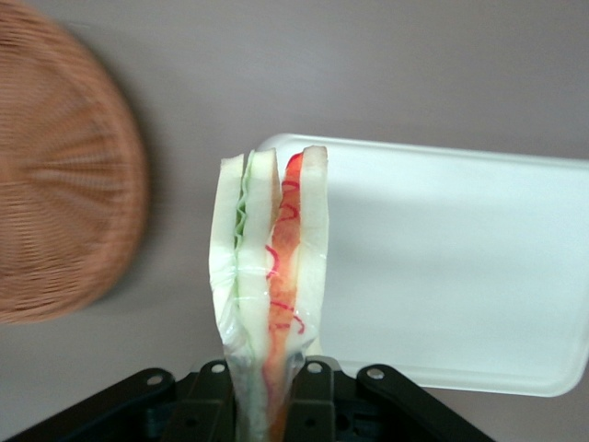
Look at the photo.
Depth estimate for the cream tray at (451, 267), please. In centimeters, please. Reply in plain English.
In camera coordinates, the cream tray at (451, 267) has a depth of 37.5 centimeters.
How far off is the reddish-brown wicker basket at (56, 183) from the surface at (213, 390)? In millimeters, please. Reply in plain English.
The direct distance between the surface at (213, 390) and the reddish-brown wicker basket at (56, 183) works out to 337 millimeters.
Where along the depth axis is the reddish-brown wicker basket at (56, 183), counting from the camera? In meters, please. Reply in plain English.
The reddish-brown wicker basket at (56, 183) has a depth from the camera of 0.350 meters.
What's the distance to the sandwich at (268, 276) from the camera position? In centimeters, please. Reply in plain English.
The sandwich at (268, 276) sits 12.1 centimeters from the camera.
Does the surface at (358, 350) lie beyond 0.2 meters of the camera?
Yes.
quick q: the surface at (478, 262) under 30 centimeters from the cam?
No.
